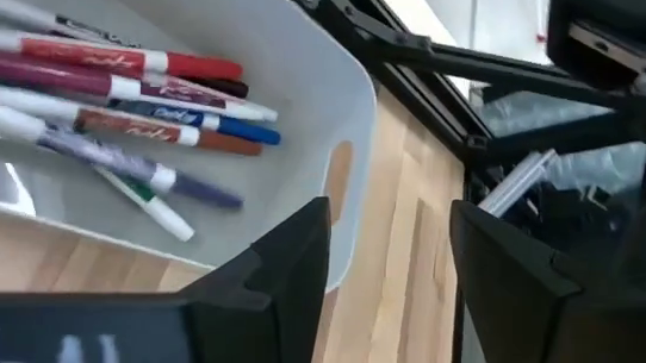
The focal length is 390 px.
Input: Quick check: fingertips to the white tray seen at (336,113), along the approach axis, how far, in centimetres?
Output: 16.1
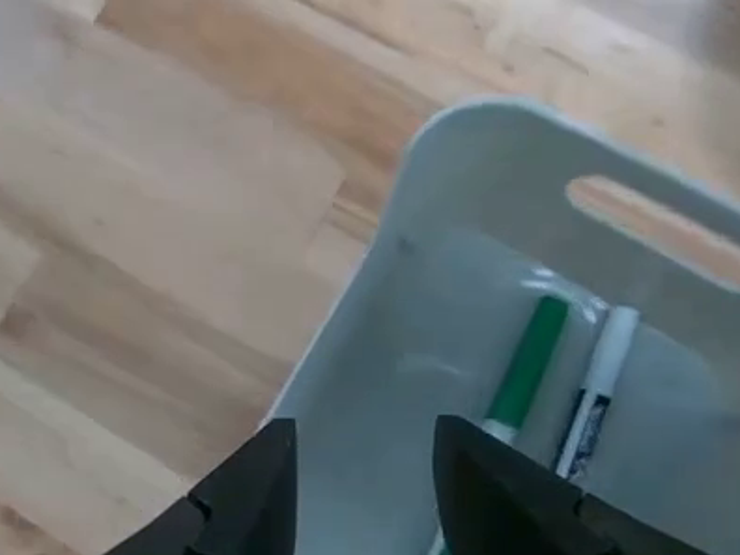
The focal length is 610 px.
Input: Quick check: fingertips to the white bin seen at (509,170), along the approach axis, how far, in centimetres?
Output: 7.5
